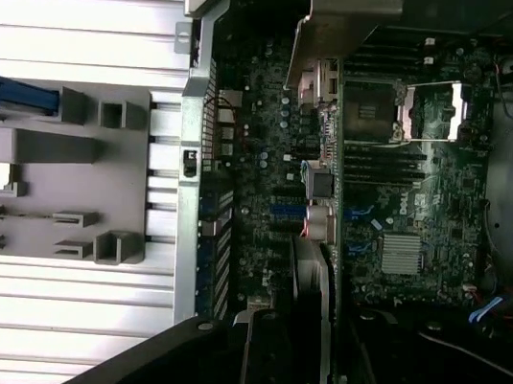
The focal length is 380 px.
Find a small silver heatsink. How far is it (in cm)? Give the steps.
Location: (401, 254)
Endpoints: (401, 234), (401, 275)
Span in the image = 275 − 234 = 41 px
Actual span ≈ 4.7 cm
Distance = focal length × actual span ÷ span in the image = 380 × 4.7 ÷ 41 = 43.6 cm
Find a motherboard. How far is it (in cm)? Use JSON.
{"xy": [262, 155], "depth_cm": 42.0}
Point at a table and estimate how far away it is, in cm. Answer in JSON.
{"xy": [79, 2], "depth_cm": 43.7}
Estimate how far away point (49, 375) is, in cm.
46.3
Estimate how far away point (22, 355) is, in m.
0.461
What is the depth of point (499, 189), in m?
0.439
